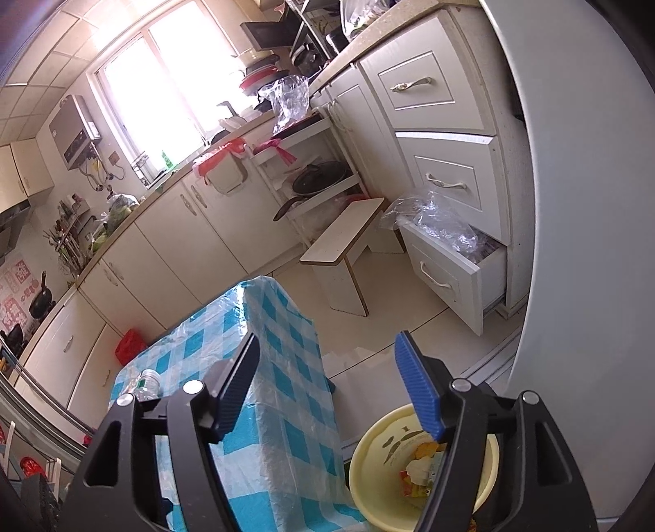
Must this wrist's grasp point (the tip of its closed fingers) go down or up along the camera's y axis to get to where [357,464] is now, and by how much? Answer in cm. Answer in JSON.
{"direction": "down", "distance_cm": 25.2}

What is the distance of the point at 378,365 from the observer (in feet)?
2.310

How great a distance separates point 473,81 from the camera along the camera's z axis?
24.2 centimetres

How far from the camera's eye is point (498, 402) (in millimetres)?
65

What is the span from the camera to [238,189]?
1157 millimetres

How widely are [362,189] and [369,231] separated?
280mm

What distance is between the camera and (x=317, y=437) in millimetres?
355

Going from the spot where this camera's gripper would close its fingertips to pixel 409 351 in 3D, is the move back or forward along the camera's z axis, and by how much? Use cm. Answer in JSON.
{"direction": "back", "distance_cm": 2.9}

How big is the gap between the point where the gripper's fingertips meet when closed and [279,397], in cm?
24.8

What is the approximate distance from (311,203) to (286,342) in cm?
68.0

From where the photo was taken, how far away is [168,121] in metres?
1.300

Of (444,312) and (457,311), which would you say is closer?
(457,311)

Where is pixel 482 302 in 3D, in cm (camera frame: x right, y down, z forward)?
(35.1, 6.3, 48.8)

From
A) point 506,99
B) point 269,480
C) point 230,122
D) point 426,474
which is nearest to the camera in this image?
point 269,480

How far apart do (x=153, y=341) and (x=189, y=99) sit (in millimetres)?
1737

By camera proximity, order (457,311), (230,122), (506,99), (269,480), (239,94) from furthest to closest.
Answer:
(239,94) > (230,122) > (457,311) > (506,99) > (269,480)

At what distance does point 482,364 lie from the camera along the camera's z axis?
0.543m

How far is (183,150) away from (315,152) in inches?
41.00

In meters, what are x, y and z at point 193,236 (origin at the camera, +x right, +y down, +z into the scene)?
(-0.721, -0.204, 1.213)

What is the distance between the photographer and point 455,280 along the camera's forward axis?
1.686 ft

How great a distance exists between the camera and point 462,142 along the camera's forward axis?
0.360 m

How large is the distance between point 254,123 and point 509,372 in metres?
1.376

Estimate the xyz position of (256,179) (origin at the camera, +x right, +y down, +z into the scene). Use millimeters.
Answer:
(-350, -471, 1151)

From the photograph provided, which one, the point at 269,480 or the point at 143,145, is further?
the point at 143,145

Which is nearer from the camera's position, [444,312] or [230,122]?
[444,312]

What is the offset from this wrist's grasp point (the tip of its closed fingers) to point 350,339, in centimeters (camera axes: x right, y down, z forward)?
(7.8, 18.4, 70.2)

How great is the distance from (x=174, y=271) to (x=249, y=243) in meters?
0.495
